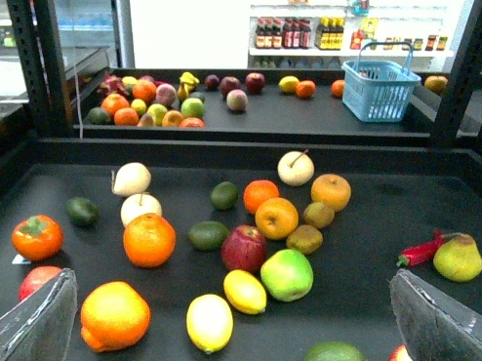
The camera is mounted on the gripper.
**Can you estimate how wide the green apple at (288, 274) actually is?**
Roughly 8.3 cm.

**Between the blue basket at (379, 85) and the pear at (458, 258), which is at greater depth?**
The blue basket.

**How far off is the red chili at (421, 250) from whoever took this picture?**
Roughly 72.5 cm.

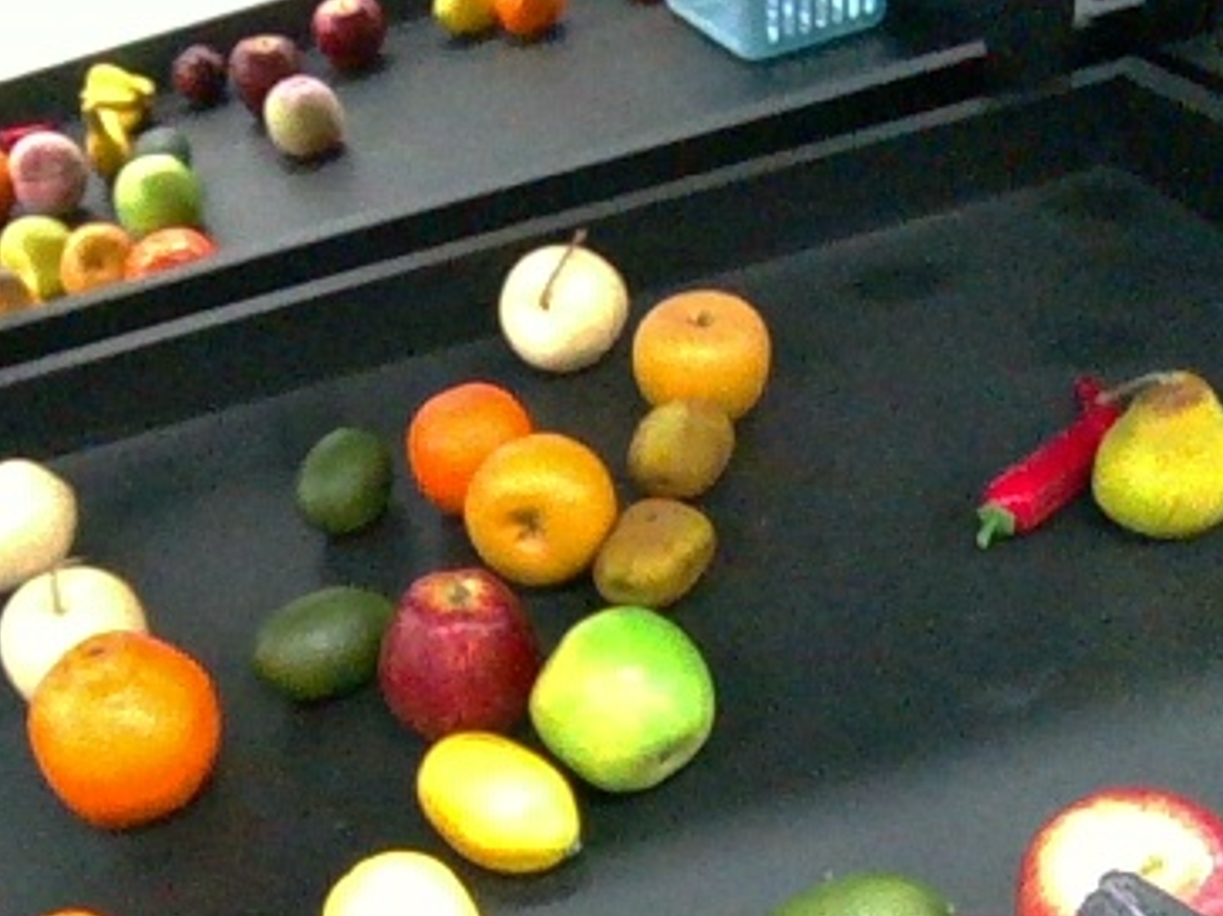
**How far off is the black shelf tray at (887, 708) from whoever took this picture?**
Roughly 64.8 cm.

